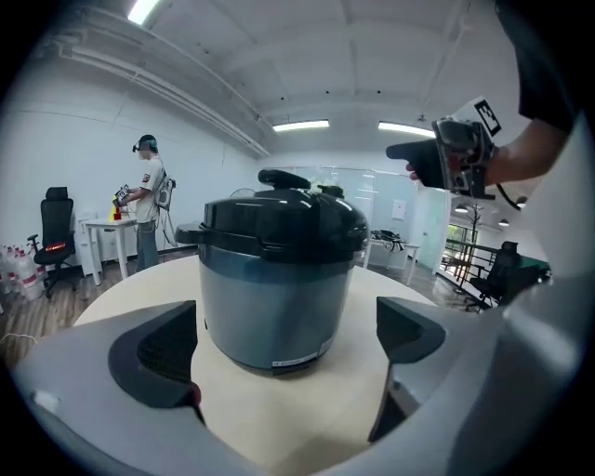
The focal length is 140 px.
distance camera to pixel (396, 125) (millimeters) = 1844
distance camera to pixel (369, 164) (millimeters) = 3253
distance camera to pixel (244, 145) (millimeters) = 3601
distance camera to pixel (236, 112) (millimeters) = 2801
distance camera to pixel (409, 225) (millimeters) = 3058
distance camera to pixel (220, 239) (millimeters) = 120
